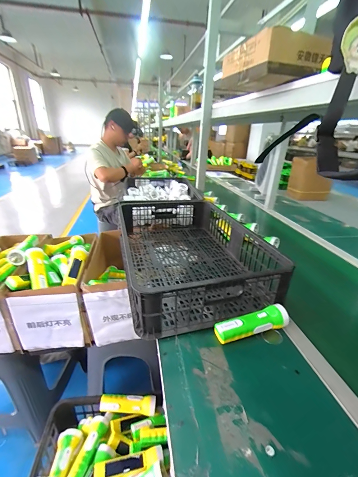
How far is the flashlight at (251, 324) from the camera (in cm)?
54.6
